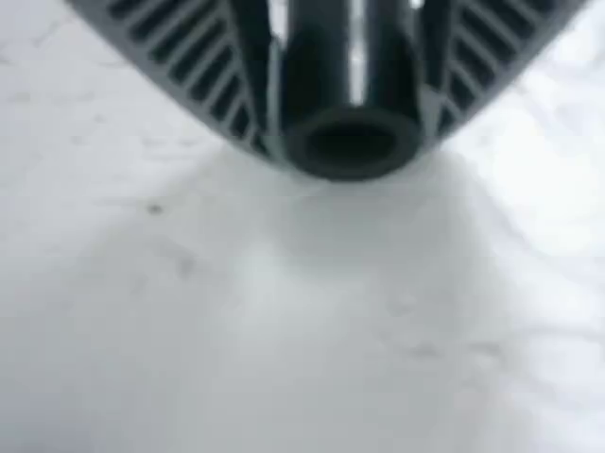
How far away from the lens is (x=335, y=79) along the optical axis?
4.67 inches

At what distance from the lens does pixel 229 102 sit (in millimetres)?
119

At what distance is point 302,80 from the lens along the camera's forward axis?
123mm

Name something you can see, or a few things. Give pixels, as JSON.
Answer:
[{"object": "dark sleeve", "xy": [352, 142]}]

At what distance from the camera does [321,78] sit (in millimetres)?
120

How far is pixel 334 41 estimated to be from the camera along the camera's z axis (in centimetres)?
12.1

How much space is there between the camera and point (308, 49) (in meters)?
0.124

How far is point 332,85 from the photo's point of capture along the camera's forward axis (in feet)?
0.389

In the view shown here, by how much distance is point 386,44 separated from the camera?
0.400ft
